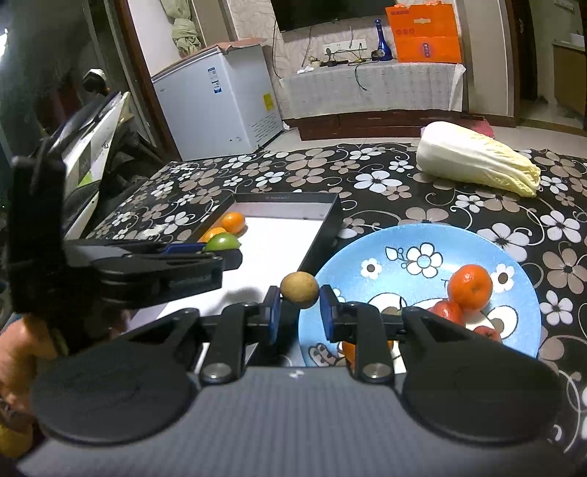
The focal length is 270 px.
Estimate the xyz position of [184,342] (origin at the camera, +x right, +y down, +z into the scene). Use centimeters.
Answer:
(-3.3, 3.5, 7.0)

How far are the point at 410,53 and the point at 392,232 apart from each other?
5.190ft

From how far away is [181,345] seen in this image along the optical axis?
67 millimetres

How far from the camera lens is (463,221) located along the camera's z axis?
0.984ft

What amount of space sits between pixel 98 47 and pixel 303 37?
68.97 inches

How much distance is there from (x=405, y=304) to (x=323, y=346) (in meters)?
0.09

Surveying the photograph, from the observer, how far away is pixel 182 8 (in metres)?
1.73

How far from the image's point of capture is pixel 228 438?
0.118 ft

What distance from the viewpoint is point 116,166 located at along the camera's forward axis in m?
1.15

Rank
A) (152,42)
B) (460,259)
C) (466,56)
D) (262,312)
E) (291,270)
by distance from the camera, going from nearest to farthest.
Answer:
(262,312) → (460,259) → (291,270) → (466,56) → (152,42)

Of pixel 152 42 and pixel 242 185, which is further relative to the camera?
pixel 152 42

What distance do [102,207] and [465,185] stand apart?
52.54 inches

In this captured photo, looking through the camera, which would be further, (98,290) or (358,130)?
(358,130)

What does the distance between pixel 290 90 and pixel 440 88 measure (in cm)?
100.8

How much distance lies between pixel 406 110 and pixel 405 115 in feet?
0.10

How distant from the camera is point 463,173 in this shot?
0.34 metres

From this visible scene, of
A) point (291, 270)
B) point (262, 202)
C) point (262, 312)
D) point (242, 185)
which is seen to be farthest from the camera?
point (242, 185)

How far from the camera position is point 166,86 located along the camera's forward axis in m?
1.83

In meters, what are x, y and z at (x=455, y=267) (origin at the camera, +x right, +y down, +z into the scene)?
(0.158, 0.042, 0.238)

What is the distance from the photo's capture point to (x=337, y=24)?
164.0cm

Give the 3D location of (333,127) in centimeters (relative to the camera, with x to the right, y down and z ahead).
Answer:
(24.8, -69.6, 182.8)

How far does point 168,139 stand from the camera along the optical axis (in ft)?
7.02

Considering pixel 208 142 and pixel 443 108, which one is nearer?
pixel 443 108
